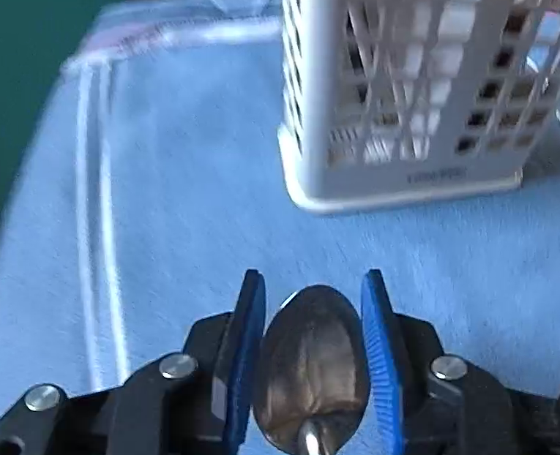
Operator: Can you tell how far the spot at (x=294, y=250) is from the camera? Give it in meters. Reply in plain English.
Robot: The spot at (x=294, y=250) has a depth from the camera of 0.218 meters.
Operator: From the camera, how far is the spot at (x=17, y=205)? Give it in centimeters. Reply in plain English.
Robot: Along the camera's viewing axis, the spot at (x=17, y=205) is 22.6 centimeters out.
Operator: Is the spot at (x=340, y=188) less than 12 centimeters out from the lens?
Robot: no
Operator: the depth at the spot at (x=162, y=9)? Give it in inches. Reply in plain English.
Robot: Measured from the camera, the spot at (x=162, y=9) is 12.9 inches away.
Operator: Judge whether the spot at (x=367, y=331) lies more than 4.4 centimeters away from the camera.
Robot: yes
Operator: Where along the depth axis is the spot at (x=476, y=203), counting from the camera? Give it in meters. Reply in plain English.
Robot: The distance from the camera to the spot at (x=476, y=203) is 0.235 meters.
